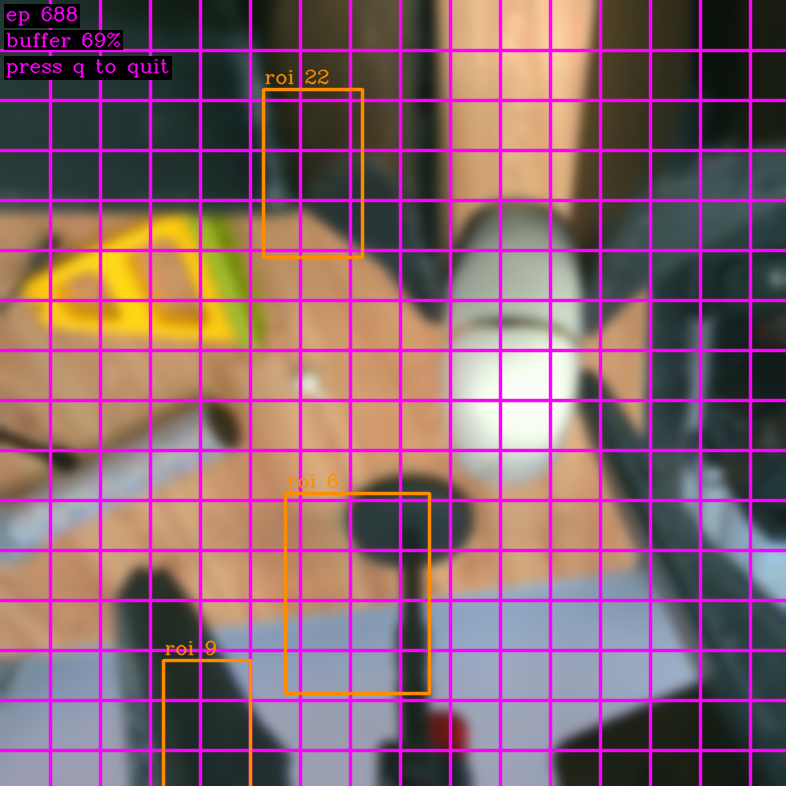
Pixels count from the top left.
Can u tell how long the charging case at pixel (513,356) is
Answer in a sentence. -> My estimate is 4.7cm.
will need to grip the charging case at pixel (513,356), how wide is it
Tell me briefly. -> Best guess: 2.1cm.
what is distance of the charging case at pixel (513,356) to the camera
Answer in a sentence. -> The camera is 10.2cm from the charging case at pixel (513,356).
